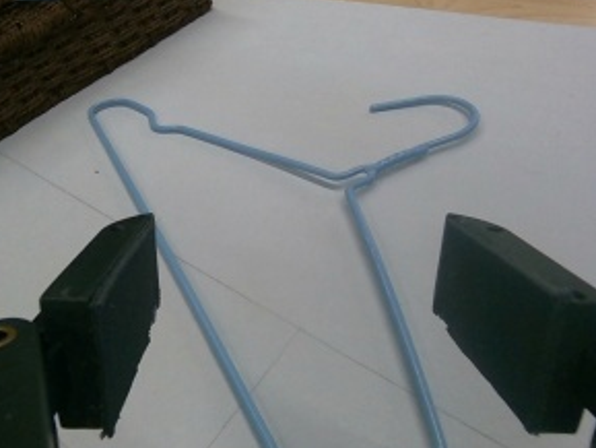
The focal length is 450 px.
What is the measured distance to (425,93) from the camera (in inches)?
11.60

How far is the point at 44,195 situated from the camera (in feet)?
0.899

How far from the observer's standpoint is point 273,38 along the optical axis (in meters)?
0.379

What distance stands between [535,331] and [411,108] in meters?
0.231

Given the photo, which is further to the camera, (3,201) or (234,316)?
(3,201)

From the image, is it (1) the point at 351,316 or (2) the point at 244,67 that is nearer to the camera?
(1) the point at 351,316

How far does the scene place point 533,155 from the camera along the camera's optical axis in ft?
0.803

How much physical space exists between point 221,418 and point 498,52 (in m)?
0.292

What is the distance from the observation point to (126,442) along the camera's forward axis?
0.165m

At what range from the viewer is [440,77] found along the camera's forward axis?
30.5 cm

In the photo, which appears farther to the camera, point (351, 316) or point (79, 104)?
point (79, 104)

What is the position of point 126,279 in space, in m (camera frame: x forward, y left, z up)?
(0.076, 0.030, -0.010)

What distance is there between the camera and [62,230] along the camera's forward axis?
0.818 ft

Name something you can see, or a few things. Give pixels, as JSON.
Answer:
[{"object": "blue wire hanger", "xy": [357, 178]}]

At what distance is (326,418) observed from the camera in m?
0.165

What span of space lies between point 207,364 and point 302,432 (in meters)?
0.048

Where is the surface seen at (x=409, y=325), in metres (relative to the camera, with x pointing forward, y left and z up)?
(0.187, -0.045, -0.041)
